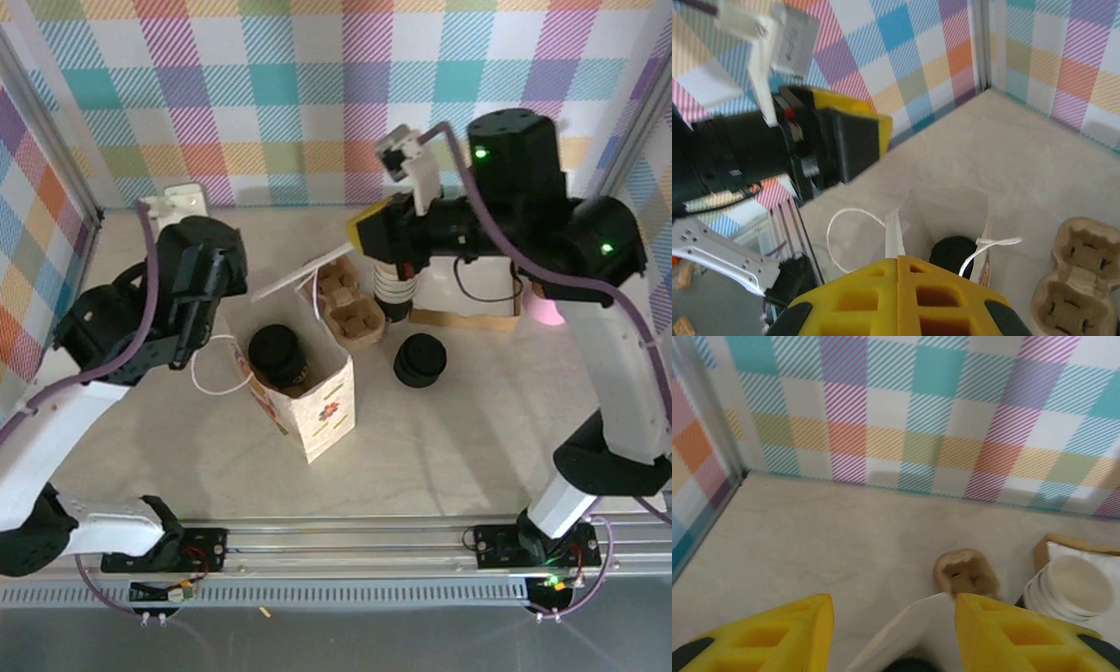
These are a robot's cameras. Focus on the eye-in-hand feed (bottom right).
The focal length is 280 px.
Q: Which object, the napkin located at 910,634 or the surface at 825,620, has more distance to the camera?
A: napkin located at 910,634
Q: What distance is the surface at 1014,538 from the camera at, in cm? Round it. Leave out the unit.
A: 64
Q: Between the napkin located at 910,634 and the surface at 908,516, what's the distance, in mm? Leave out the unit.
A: 375
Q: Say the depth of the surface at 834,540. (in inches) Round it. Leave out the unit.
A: 24
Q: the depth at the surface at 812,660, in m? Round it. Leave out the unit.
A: 0.07
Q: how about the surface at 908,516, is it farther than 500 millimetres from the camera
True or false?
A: true
